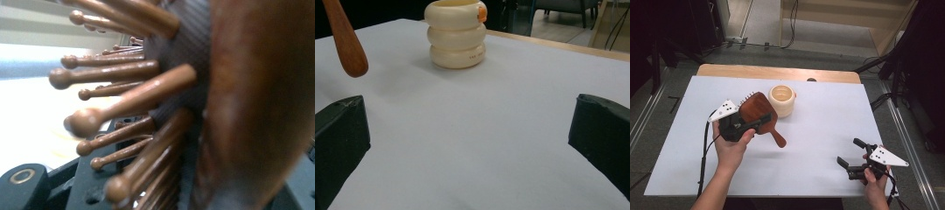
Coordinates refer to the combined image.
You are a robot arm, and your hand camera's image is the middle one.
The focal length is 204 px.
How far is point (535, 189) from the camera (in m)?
0.164
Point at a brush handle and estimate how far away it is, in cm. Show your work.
Location: (344, 36)
Edge pixels: (333, 36), (353, 30)
Apparent size = sqrt((353 - 333)^2 + (36 - 30)^2) = 21 px
True size ≈ 2.2 cm
Distance from the camera = focal length * true size / apparent size = 204 * 2.2 / 21 = 21.4 cm
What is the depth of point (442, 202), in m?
0.159
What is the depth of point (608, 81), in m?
0.294
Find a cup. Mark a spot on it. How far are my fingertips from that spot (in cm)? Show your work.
Where the fingertips would meet: pixel (470, 121), depth ≈ 11.2 cm
Cup: pixel (457, 32), depth ≈ 31.9 cm
Forward = object depth - fingertip depth = 31.9 - 11.2 = 20.7 cm
Right of the fingertips ≈ -0.3 cm
Down from the fingertips ≈ -12.5 cm
Straight-line distance = sqrt(forward^2 + right^2 + down^2) = sqrt(20.7^2 + (-0.3)^2 + (-12.5)^2) = 24.2 cm
